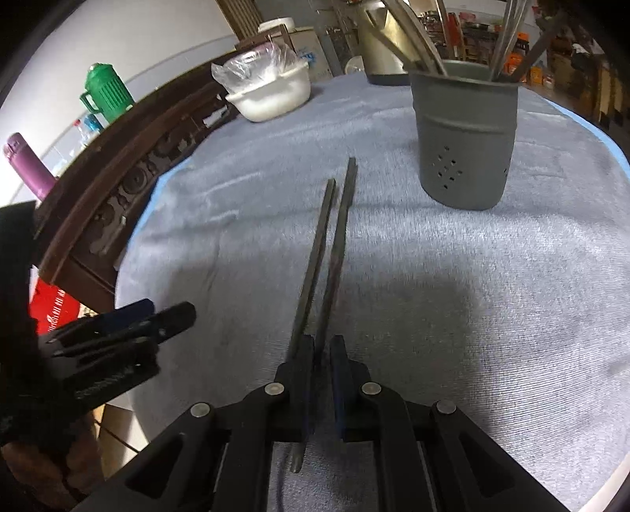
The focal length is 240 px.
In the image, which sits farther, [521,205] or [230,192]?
[230,192]

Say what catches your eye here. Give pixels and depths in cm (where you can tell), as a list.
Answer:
- chopsticks (333, 275): 15.9 cm
- holder (465, 134): 10.3 cm
- utensils (508, 39)

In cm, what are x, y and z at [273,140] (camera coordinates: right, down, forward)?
(-7.0, -21.2, 32.5)

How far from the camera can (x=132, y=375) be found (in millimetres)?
80

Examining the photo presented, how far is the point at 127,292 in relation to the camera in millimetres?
249

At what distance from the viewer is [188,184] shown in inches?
13.48

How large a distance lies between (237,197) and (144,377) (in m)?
0.222

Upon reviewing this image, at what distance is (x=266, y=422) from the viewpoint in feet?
0.213

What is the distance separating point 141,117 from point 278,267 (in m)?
0.511

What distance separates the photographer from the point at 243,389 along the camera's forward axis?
0.451ft

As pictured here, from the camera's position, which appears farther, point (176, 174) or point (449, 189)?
point (176, 174)

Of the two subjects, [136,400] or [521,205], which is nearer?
[521,205]

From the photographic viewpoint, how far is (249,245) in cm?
20.3

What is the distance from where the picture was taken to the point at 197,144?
1.612 feet

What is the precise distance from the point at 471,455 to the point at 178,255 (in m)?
0.290

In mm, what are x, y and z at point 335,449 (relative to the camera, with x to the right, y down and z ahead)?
(9, 90, 104)

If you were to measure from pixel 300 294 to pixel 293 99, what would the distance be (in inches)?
16.19

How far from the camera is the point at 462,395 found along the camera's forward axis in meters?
0.097
